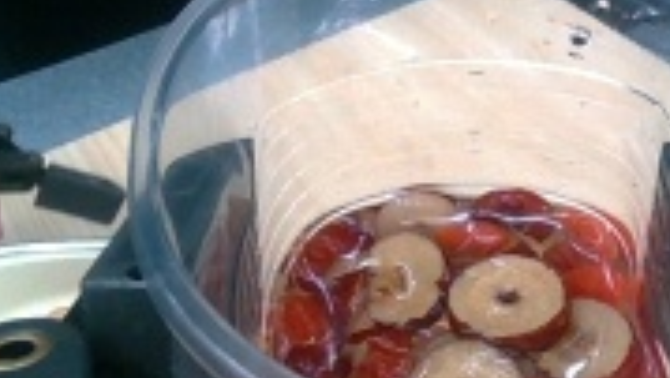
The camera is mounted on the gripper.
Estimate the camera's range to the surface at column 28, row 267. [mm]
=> 300 millimetres.
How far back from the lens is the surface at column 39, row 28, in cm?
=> 130.6 centimetres.
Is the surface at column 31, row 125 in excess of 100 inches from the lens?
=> Nope.
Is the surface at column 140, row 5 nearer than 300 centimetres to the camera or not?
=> Yep.
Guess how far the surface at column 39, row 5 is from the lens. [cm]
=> 128.5 centimetres.
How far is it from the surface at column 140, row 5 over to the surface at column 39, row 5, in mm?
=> 166 millimetres.
